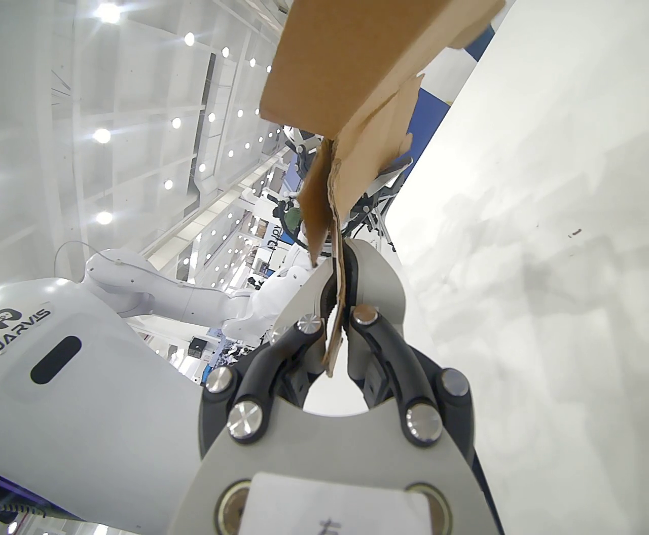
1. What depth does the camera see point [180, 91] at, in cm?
434.5 cm
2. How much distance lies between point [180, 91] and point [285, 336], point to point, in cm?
597.1 cm
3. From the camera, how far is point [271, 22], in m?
5.211 m
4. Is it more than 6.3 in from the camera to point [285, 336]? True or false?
false
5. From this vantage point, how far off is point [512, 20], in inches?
18.7 in
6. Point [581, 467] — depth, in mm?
155 mm
